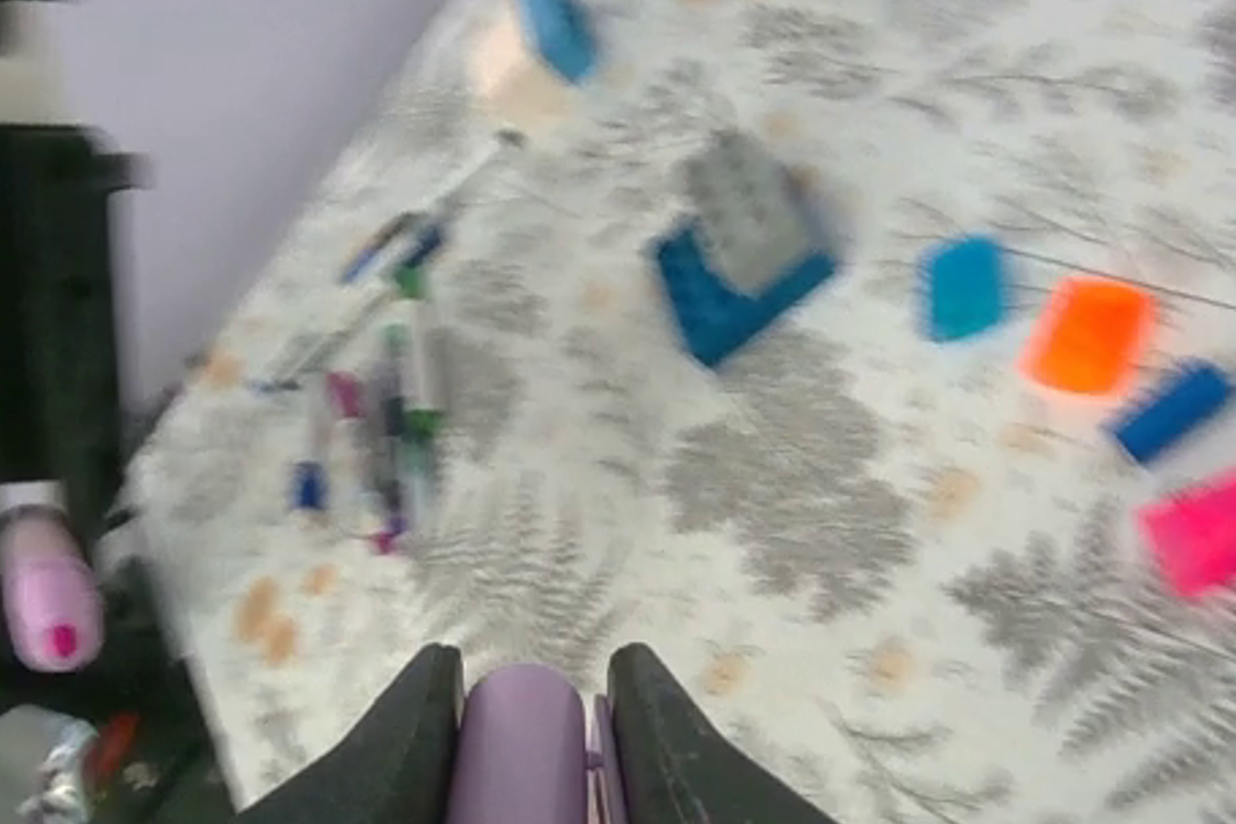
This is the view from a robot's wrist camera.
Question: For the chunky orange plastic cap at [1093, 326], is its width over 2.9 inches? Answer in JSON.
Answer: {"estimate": false}

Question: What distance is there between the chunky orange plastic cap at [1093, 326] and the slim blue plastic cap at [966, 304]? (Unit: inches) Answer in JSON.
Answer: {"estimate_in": 1.8}

